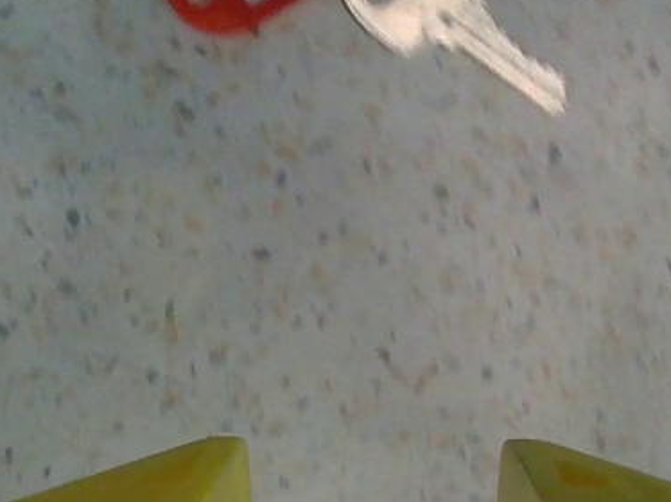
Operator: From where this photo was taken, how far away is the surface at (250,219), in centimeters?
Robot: The depth is 13.9 cm.
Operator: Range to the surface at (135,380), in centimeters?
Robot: Maybe 14.4 cm.
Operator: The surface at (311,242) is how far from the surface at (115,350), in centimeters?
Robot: 4.4 cm or so.
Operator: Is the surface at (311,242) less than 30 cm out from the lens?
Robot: yes
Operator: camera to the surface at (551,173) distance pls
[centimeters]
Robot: Roughly 15.0 cm from the viewpoint.
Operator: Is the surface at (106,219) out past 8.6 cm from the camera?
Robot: yes
